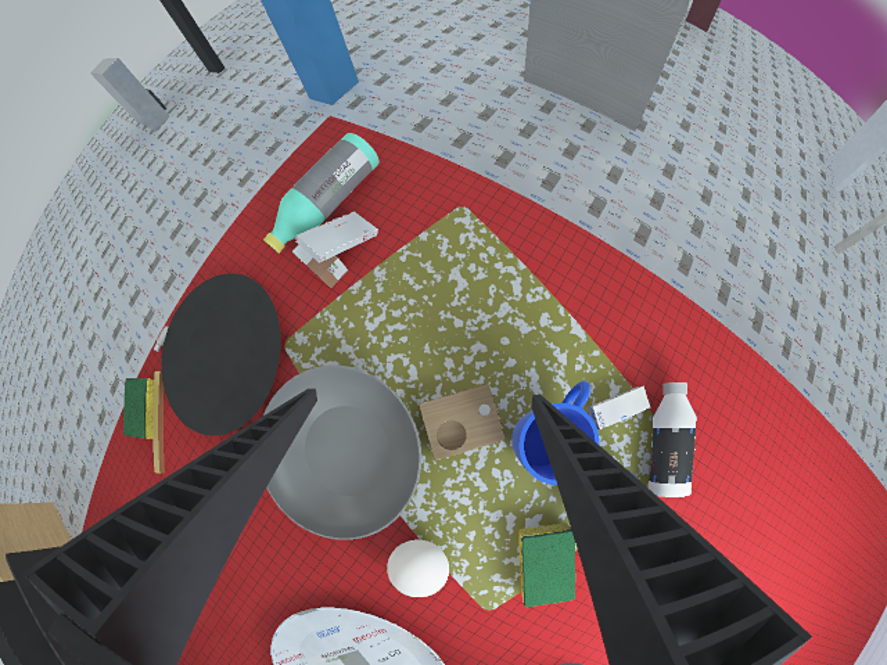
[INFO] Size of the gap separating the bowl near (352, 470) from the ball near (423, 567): 0.028 m
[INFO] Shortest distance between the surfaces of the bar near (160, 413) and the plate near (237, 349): 0.010 m
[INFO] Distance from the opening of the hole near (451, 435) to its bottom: 0.009 m
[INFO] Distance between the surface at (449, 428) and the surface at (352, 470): 0.125 m
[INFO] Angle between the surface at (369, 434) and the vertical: 90 degrees
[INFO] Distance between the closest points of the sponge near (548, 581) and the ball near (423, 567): 0.079 m
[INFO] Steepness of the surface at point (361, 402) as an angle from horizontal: 25 degrees
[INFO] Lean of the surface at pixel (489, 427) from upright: 90 degrees
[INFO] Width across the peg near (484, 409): 0.010 m
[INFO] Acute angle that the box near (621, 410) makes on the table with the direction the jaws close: 18 degrees
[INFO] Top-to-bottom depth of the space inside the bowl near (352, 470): 0.042 m
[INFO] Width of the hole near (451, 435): 0.032 m
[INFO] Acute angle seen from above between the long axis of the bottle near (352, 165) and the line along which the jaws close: 54 degrees
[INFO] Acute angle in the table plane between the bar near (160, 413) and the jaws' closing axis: 85 degrees
